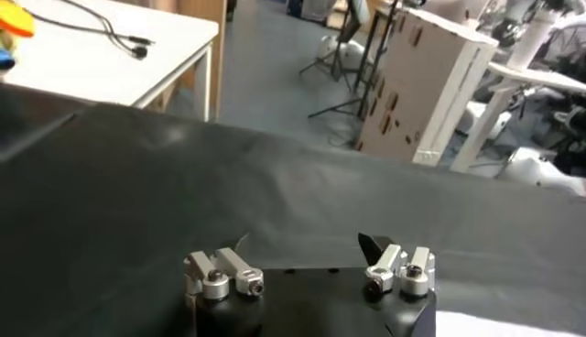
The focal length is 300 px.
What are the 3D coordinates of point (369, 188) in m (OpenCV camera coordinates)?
(0.087, 0.021, 0.343)

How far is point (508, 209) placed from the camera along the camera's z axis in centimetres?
36.2

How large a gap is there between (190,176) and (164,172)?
2.6 cm

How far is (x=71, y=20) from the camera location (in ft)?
2.097

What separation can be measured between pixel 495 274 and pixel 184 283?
0.272m

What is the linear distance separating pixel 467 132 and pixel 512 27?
829 mm

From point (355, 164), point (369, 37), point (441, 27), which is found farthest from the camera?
point (369, 37)

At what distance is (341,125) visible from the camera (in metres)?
2.331

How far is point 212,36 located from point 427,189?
713 mm

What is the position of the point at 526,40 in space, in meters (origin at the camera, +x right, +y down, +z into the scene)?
(0.811, -0.447, 1.033)

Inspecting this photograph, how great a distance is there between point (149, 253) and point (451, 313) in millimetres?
238

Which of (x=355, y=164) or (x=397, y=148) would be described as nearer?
(x=355, y=164)

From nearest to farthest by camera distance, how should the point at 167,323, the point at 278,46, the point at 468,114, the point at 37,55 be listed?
1. the point at 167,323
2. the point at 37,55
3. the point at 468,114
4. the point at 278,46

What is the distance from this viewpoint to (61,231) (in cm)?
22.8

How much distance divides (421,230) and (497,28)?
8.845ft

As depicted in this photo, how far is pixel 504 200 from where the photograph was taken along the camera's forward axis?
0.376m

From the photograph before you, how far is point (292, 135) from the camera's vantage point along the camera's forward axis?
2.061m

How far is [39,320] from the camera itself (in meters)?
0.178

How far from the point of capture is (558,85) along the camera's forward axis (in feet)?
3.524

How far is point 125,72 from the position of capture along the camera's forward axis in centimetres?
48.6

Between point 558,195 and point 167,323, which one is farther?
point 558,195

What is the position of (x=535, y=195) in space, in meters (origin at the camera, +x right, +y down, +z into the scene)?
(0.324, 0.034, 0.398)

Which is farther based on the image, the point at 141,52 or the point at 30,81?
the point at 141,52
